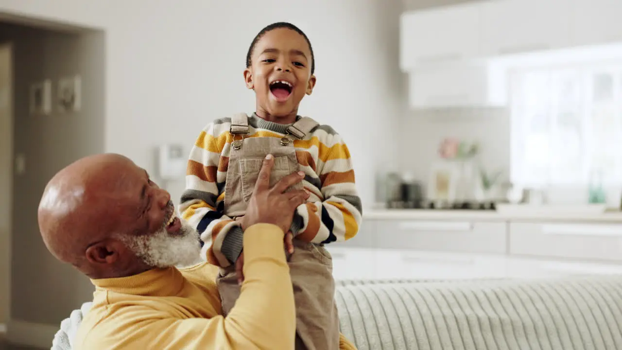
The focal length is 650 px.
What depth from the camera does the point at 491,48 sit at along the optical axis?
166 inches

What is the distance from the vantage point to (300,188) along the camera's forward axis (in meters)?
1.07

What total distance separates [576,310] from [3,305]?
4650 mm

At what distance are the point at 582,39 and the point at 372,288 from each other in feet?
9.75

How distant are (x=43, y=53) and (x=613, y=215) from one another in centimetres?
353

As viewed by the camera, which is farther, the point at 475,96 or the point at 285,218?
the point at 475,96

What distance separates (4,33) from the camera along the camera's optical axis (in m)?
4.75

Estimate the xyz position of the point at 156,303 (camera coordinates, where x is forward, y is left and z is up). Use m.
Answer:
(0.98, 0.23, -0.19)

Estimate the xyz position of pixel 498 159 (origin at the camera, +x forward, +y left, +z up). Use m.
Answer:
(4.67, -1.35, 0.11)

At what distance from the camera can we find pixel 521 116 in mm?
4633

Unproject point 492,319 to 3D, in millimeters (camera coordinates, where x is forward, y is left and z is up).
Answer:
(1521, -427, -338)

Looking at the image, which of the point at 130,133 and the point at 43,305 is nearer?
the point at 130,133

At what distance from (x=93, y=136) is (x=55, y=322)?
1.37m

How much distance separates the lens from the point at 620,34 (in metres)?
3.76

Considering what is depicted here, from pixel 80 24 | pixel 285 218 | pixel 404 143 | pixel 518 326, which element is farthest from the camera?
pixel 404 143

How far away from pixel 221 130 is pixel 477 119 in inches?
154

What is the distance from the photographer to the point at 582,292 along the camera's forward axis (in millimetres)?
1696

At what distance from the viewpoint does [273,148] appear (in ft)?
3.52

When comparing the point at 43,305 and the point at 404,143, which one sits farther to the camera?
the point at 404,143

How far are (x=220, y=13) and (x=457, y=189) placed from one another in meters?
2.10

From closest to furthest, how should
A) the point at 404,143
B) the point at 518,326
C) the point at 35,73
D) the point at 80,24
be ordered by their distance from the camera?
the point at 518,326 → the point at 80,24 → the point at 35,73 → the point at 404,143

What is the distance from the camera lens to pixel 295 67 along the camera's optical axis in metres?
1.13

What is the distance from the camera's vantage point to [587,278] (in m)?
1.85
